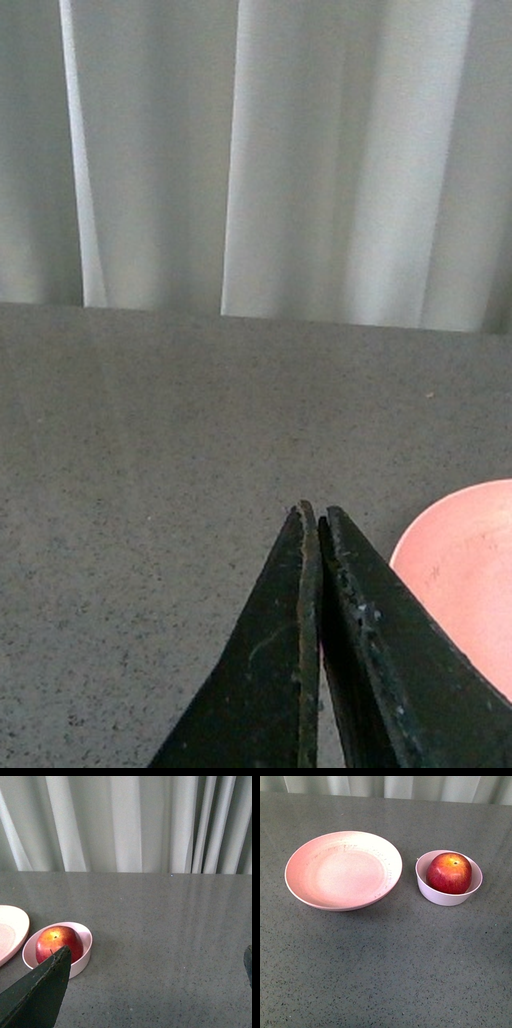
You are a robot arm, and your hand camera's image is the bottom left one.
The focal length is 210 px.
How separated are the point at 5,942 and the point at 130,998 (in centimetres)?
29.7

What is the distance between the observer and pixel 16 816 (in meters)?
0.670

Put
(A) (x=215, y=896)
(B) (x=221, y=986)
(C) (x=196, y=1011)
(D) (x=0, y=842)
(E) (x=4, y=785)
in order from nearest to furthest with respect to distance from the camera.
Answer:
(C) (x=196, y=1011) < (B) (x=221, y=986) < (A) (x=215, y=896) < (E) (x=4, y=785) < (D) (x=0, y=842)

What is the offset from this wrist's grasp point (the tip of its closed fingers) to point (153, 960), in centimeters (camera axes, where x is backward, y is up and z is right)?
(-29.6, -8.9, 3.7)

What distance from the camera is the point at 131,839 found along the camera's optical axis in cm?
67.1

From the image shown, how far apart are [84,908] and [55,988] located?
482 millimetres

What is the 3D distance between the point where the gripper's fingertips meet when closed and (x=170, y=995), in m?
0.273

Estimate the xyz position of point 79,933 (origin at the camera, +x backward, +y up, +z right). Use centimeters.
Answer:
(-43.1, -6.3, -9.5)

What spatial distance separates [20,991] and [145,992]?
0.303 m

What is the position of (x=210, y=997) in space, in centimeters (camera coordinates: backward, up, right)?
(-32.6, -15.4, 13.6)

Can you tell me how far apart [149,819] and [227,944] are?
420 mm

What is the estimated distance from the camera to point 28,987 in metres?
0.073

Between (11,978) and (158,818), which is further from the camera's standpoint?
(158,818)

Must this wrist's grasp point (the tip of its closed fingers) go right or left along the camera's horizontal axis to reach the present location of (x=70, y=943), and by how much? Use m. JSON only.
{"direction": "left", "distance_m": 0.108}

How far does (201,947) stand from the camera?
41.9 cm

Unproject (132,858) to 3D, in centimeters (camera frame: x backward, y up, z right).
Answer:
(-70.9, 14.6, 2.3)

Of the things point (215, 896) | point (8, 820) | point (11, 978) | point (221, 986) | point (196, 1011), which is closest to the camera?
point (196, 1011)

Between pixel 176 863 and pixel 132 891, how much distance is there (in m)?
0.188

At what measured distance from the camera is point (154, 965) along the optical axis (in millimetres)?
386

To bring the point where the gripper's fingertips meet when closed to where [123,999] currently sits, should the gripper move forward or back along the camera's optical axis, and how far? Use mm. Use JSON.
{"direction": "forward", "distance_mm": 234}

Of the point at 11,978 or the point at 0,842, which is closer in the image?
the point at 11,978

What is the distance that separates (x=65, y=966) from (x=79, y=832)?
0.659 metres

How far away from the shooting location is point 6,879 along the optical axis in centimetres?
72.8

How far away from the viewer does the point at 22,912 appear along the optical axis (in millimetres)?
510

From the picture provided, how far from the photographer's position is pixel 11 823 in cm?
68.3

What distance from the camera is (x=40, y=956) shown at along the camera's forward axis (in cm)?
34.8

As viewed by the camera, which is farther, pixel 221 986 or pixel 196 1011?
pixel 221 986
